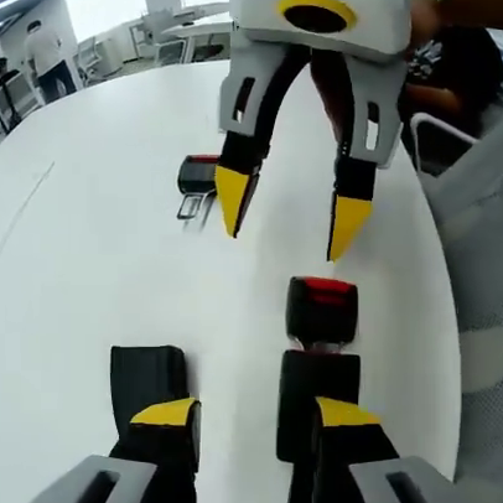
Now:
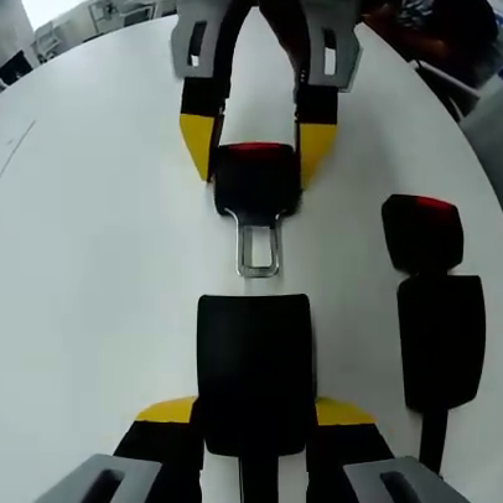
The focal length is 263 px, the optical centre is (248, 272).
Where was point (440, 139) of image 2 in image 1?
[396, 210]
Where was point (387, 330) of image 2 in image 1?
[274, 383]
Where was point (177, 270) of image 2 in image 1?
[134, 313]
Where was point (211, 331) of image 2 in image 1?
[134, 356]
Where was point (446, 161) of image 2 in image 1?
[394, 234]
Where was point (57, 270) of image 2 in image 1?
[59, 295]
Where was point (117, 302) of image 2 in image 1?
[93, 327]
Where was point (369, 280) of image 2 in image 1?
[268, 342]
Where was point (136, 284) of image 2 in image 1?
[107, 317]
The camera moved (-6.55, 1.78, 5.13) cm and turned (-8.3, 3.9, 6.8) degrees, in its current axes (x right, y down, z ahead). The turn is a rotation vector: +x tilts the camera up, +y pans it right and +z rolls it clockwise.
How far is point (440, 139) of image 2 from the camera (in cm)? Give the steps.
Match in image 1: (396, 210)
Lens distortion: too large to triangulate
Depth ~ 19.1 cm
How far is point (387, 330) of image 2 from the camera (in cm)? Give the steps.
Match in image 1: (274, 383)
Lens distortion: too large to triangulate
Depth ~ 13.3 cm
